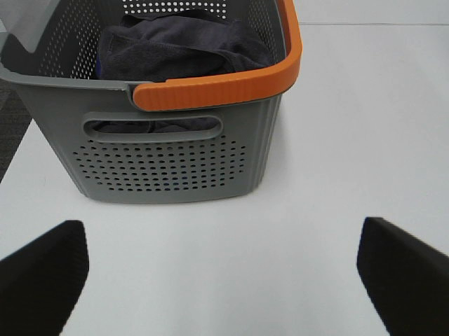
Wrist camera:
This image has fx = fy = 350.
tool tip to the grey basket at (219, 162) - 0.233 m
